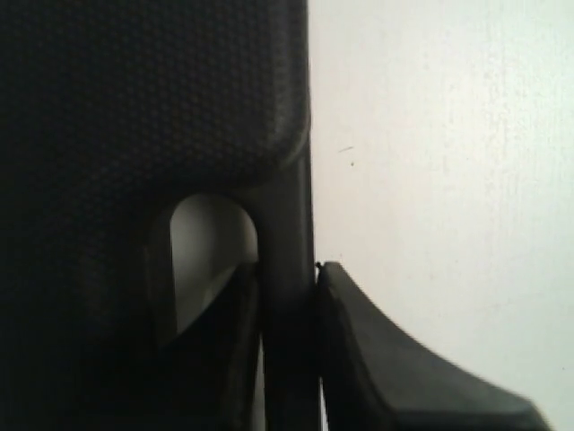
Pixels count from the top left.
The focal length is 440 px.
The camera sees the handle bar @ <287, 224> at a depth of 10 cm.
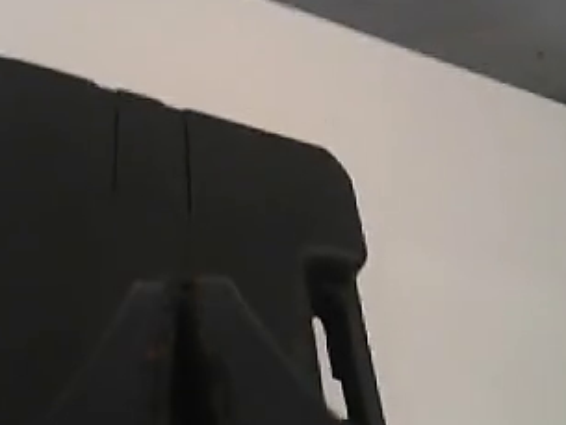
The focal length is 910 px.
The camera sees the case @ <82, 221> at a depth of 38 cm.
